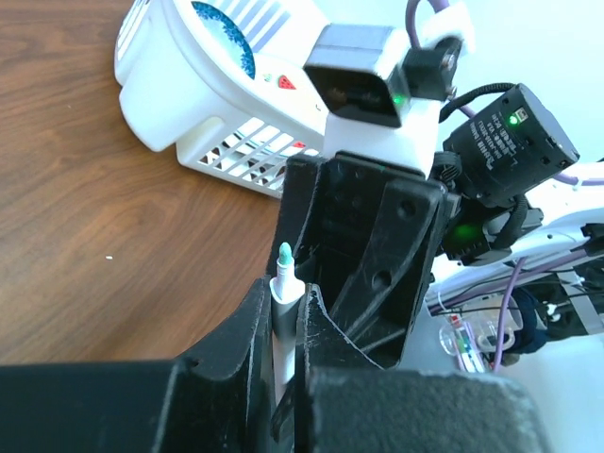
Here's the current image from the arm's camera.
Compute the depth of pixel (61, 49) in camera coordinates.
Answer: About 0.383 m
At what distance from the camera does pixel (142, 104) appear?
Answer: About 0.369 m
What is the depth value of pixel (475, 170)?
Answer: About 0.215 m
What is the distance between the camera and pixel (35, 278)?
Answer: About 0.272 m
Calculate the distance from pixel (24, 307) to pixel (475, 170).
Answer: About 0.317 m
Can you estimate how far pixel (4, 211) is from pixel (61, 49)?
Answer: About 0.208 m
